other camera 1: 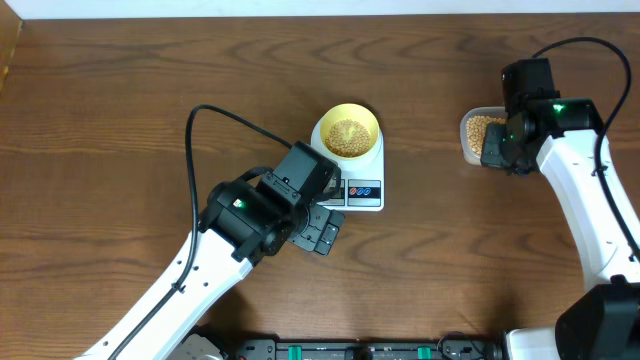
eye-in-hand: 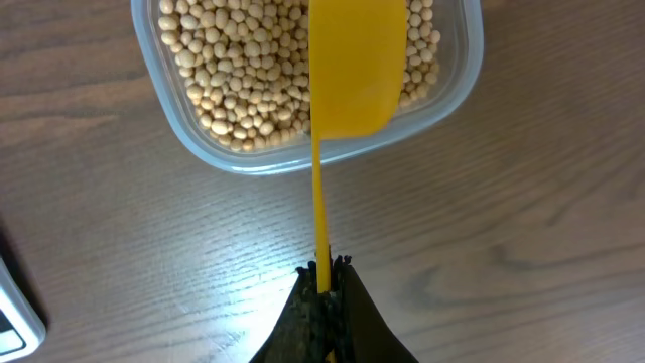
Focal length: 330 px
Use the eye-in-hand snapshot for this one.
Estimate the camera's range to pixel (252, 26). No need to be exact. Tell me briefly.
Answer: 164 mm or so.
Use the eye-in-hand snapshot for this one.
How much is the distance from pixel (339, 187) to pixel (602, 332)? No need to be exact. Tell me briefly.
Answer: My estimate is 288 mm.
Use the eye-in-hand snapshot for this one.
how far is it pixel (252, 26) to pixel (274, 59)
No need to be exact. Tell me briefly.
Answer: My estimate is 19 mm.
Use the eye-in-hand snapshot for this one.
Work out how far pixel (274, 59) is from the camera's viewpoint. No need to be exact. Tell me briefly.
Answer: I'd estimate 174 mm.
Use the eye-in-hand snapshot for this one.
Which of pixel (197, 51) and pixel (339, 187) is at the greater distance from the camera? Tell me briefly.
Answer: Pixel (339, 187), I'd say.
